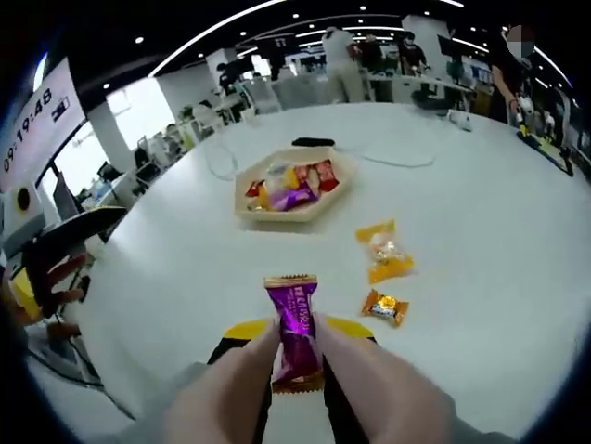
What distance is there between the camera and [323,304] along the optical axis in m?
0.188

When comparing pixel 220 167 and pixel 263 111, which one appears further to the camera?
pixel 263 111

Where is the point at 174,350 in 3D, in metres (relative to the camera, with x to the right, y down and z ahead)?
(-0.154, 0.161, 0.174)

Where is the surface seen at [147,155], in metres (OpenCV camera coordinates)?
(-1.826, -0.841, 1.827)

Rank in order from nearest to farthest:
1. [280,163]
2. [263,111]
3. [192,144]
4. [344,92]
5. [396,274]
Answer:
1. [396,274]
2. [280,163]
3. [344,92]
4. [263,111]
5. [192,144]

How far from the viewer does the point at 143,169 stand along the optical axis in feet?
5.657

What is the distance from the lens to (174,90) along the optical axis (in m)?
3.869

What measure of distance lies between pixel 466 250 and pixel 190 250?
0.413m

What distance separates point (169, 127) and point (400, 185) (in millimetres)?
4701

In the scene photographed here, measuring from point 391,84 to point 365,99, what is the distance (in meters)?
0.436

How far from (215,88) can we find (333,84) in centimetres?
523.7

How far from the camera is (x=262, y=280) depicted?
227 mm

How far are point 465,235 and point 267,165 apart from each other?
0.373m

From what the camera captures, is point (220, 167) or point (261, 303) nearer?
point (261, 303)

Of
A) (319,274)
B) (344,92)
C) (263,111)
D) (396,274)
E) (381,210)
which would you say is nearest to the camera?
(396,274)

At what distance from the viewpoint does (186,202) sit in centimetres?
43.2

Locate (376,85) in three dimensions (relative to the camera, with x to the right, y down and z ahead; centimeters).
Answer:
(108.3, -186.6, 203.8)

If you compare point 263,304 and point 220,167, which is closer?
point 263,304

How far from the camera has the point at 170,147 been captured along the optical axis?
3510 millimetres

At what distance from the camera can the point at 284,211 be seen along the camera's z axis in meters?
0.290

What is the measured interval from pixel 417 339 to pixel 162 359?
0.298m

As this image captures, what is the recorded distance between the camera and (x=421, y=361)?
4.54 inches

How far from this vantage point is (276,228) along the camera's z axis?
0.286m
